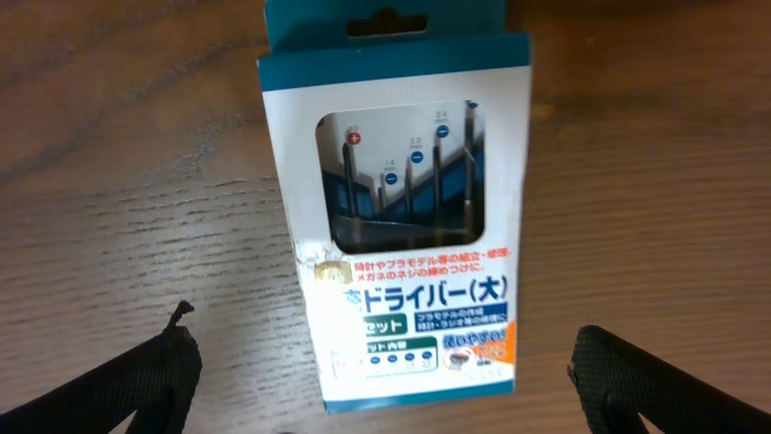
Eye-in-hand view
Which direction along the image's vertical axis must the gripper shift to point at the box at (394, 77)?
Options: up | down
up
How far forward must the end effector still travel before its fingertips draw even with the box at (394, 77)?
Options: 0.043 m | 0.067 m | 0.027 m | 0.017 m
0.043 m
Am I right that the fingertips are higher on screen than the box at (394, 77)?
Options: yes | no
no
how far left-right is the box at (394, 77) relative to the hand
right by 0.003 m
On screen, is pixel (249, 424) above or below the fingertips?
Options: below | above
below
